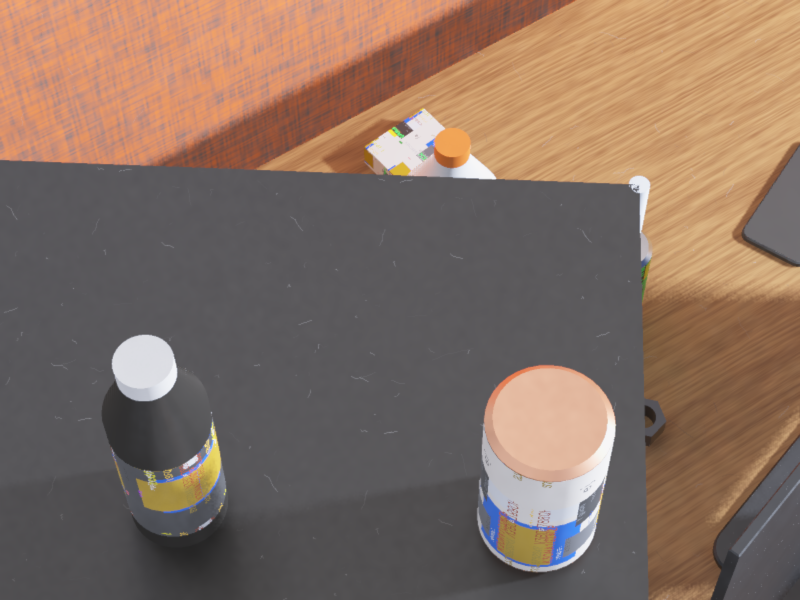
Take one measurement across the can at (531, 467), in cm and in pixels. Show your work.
Physical size ≈ 6.4 cm
Edges: (481, 464), (606, 473)
Size in pixels = √((606 - 481)² + (473 - 464)²) = 125 px
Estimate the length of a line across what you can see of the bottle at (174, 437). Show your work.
Physical size ≈ 5.3 cm
Edges: (113, 455), (213, 426)
Size in pixels = √((213 - 113)² + (455 - 426)²) = 104 px
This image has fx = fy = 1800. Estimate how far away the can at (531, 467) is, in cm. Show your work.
Distance from the camera = focal length · physical size / size in pixels = 1800 · 6.4 / 125 = 92.2 cm
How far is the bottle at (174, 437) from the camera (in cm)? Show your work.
Distance from the camera = focal length · physical size / size in pixels = 1800 · 5.3 / 104 = 91.7 cm
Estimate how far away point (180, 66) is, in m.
1.964
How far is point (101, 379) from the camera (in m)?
1.057
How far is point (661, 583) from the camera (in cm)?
161.6
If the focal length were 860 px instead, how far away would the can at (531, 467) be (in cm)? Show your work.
Distance from the camera = focal length · physical size / size in pixels = 860 · 6.4 / 125 = 44.0 cm
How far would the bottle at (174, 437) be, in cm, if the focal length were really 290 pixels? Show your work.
Distance from the camera = focal length · physical size / size in pixels = 290 · 5.3 / 104 = 14.8 cm
